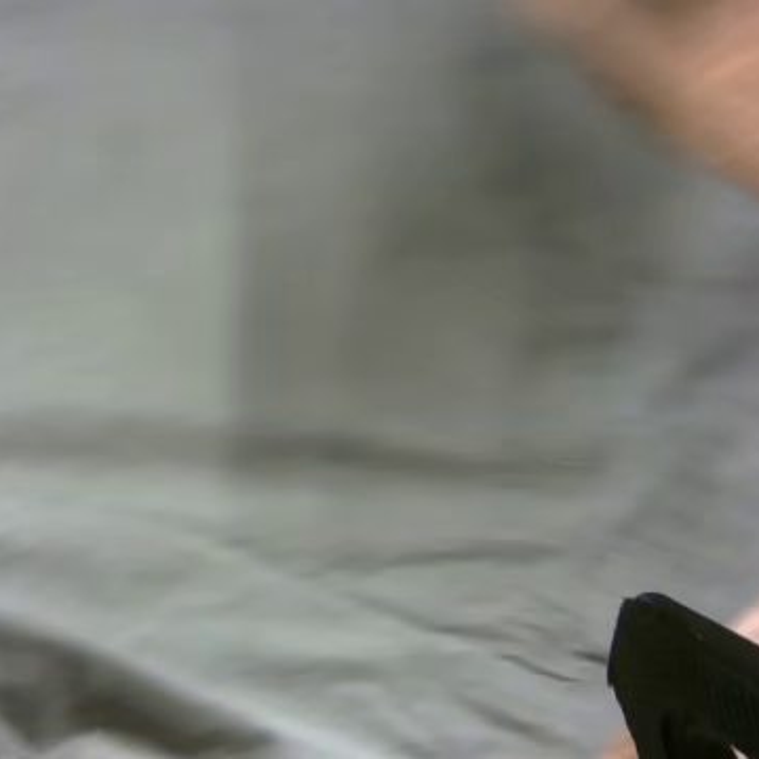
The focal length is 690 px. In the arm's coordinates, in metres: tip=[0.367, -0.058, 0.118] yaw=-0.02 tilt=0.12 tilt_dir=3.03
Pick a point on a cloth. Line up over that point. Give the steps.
Cloth: pixel (199, 323)
Where the gripper would land: (344, 321)
Offset right in the picture ≈ -0.047 m
Offset up in the picture ≈ -0.004 m
Picture right, in the arm's axes = (cos(yaw), sin(yaw)) = (cos(-0.02), sin(-0.02)) = (1.000, -0.020)
Picture up, in the arm's axes = (-sin(yaw), cos(yaw)) = (0.020, 1.000)
Move = offset right · picture right + offset up · picture up = -0.047 · (1.000, -0.020) + (-0.004) · (0.020, 1.000) = (-0.047, -0.003) m
Goal = tip + move = (0.367, -0.058) + (-0.047, -0.003) = (0.320, -0.061) m
Distance to move = √((-0.047)² + (-0.003)²) = 0.047 m
Already lined up (within 0.02 m)? 0.047 ≥ 0.02, so no
